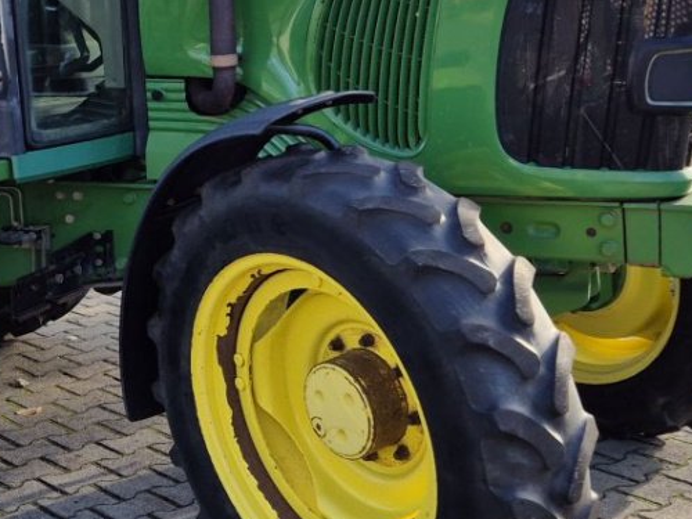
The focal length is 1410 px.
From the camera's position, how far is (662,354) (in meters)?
4.13

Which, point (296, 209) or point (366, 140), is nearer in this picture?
point (296, 209)

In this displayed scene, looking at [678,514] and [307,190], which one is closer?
[307,190]

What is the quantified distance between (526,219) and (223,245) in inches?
32.8

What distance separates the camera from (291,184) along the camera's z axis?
2.88 meters

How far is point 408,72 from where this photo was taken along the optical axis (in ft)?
11.1

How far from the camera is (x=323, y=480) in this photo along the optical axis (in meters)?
3.20

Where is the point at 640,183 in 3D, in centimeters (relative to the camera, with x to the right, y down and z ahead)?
(66, -18, 334)

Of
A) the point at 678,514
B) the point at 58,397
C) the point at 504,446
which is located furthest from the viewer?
the point at 58,397

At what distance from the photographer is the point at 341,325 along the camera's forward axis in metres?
3.14

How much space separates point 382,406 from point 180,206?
2.07 ft

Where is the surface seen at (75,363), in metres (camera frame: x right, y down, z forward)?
(-0.96, 0.37, 5.00)

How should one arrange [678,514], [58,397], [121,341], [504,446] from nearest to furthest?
1. [504,446]
2. [121,341]
3. [678,514]
4. [58,397]

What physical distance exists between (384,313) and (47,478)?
5.18ft

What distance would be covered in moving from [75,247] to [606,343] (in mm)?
1566

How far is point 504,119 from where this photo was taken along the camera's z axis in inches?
132

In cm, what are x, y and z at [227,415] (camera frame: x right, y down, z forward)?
(-26, 34, 316)

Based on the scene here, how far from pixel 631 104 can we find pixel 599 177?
0.60 ft

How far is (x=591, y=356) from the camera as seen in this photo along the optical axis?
426 cm

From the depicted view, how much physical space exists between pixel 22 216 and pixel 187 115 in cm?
57

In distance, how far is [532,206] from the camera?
3445mm

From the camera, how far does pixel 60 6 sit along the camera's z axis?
11.6 ft
